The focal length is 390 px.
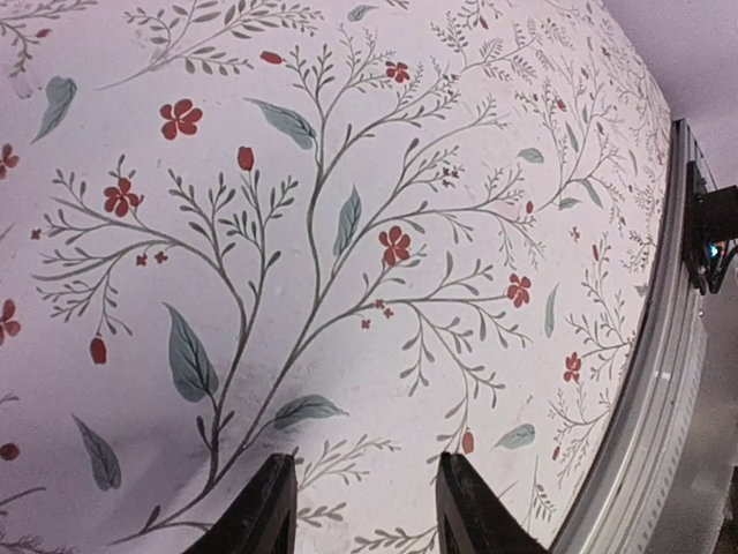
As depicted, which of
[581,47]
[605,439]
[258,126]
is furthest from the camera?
[581,47]

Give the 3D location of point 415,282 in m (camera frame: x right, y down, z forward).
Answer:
(0.020, 0.004, 0.158)

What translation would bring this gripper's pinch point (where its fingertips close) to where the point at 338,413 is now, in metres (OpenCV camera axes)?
(-0.010, -0.001, 0.040)

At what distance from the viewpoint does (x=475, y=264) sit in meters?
0.174

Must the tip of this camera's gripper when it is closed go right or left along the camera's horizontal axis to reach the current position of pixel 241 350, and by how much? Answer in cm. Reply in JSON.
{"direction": "left", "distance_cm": 4.1}

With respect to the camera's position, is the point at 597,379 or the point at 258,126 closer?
the point at 258,126

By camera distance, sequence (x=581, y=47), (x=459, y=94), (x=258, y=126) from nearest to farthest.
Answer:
(x=258, y=126) → (x=459, y=94) → (x=581, y=47)

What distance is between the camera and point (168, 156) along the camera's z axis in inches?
4.74

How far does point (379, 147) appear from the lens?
160mm

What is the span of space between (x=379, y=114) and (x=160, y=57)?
96mm

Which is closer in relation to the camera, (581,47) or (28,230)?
(28,230)

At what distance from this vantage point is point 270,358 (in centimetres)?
12.6

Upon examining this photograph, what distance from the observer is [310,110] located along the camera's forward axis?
148 millimetres

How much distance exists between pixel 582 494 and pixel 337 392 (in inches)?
8.51

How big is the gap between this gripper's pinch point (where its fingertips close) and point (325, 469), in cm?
4.2

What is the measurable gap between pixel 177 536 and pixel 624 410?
299 millimetres

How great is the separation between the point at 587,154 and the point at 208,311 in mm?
264

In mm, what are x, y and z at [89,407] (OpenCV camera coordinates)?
(-86, 42, 96)

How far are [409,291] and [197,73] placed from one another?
0.120m

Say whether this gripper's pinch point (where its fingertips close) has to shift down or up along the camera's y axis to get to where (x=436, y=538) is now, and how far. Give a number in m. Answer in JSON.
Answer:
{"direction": "down", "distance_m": 0.064}

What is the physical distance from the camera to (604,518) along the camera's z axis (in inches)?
7.98

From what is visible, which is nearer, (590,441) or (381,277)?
(381,277)

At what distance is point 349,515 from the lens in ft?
0.422

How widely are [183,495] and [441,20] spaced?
26.2 centimetres

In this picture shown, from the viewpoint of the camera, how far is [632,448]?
22.6cm

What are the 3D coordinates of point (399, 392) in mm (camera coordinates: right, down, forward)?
(13, 47, 146)

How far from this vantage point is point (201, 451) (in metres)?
0.111
